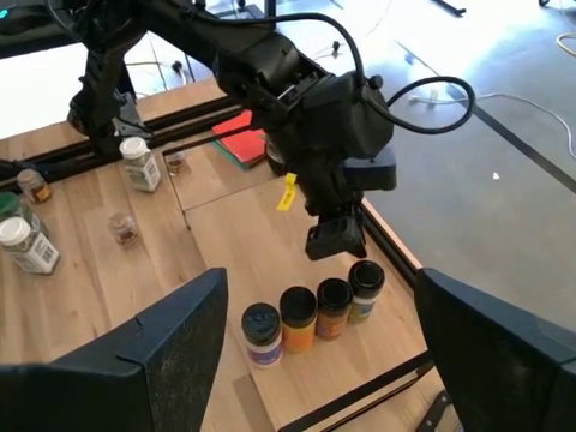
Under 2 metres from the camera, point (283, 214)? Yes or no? Yes
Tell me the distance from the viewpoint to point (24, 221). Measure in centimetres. 58.7 centimetres
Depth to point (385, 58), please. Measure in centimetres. 254.7 centimetres
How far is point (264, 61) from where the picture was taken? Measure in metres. 0.366 metres
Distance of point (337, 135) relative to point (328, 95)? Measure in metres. 0.036 metres
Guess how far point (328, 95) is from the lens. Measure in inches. 13.8 inches
